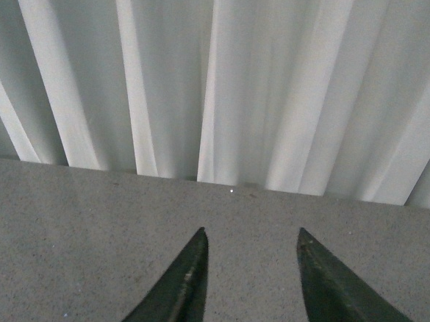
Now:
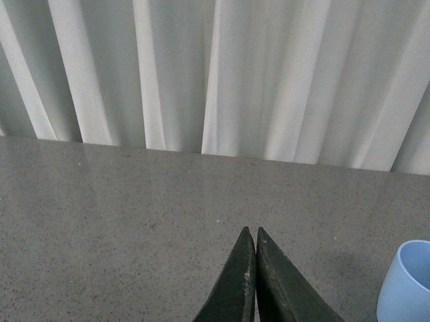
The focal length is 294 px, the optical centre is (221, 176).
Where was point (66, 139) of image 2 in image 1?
[50, 161]
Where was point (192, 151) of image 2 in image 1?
[186, 179]
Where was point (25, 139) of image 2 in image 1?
[5, 159]
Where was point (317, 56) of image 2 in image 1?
[328, 84]
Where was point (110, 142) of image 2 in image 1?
[97, 166]
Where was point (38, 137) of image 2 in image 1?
[21, 158]
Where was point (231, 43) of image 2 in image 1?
[231, 67]
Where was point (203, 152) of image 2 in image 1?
[199, 180]
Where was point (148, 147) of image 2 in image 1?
[139, 173]
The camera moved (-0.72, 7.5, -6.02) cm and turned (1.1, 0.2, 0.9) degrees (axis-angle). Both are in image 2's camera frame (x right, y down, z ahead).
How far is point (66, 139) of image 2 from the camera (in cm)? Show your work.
Same point in image 1: (50, 161)
Lens distortion: small
Corrected for the turn = (50, 161) rotated by (-1.1, -0.2, -0.9) degrees = (49, 169)
Parallax in y = 169 − 139 = 30 px
Pixels from centre = 169 − 176 = -7 px
Depth = (focal length × move down − pixels from centre × move ahead) / parallax = (294 × 7.5 − (-7) × (-6.02)) / 30 = (2205 − 42.14) / 30 = 2162.86 / 30 = 72.1 cm
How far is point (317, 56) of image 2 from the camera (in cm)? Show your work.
Same point in image 1: (328, 84)
Lens distortion: small
Corrected for the turn = (328, 84) rotated by (-1.1, -0.2, -0.9) degrees = (325, 89)
Parallax in y = 89 − 56 = 33 px
Pixels from centre = 89 − 176 = -87 px
Depth = (focal length × move down − pixels from centre × move ahead) / parallax = (294 × 7.5 − (-87) × (-6.02)) / 33 = (2205 − 523.74) / 33 = 1681.26 / 33 = 50.9 cm
